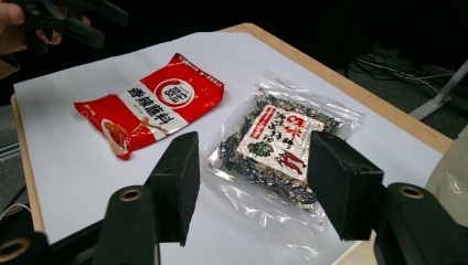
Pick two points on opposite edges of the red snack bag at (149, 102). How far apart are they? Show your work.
Physical size ~ 20.8 cm
Endpoints: (100, 131), (204, 71)
Size in pixels = sqrt((204 - 100)**2 + (131 - 71)**2) = 120 px
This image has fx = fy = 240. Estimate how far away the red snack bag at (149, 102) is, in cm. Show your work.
Depth = focal length * physical size / size in pixels = 240 * 20.8 / 120 = 41.6 cm
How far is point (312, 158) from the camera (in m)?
0.095
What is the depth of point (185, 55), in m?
0.533
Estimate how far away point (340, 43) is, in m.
1.561
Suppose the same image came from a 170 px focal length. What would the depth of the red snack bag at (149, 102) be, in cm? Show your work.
Depth = focal length * physical size / size in pixels = 170 * 20.8 / 120 = 29.5 cm
